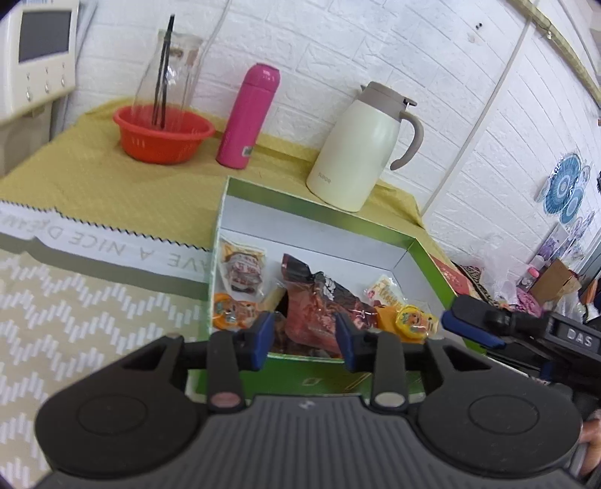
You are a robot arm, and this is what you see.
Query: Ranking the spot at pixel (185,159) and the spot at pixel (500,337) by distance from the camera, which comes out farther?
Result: the spot at pixel (185,159)
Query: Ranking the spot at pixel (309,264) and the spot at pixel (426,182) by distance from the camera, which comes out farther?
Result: the spot at pixel (426,182)
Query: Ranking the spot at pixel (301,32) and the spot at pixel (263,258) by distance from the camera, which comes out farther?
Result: the spot at pixel (301,32)
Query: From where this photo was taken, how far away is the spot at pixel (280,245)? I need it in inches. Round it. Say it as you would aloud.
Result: fourteen inches
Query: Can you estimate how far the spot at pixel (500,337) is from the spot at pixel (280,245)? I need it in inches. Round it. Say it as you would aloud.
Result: eleven inches
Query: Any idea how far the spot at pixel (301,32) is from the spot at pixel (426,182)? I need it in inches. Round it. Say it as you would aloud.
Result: twenty inches
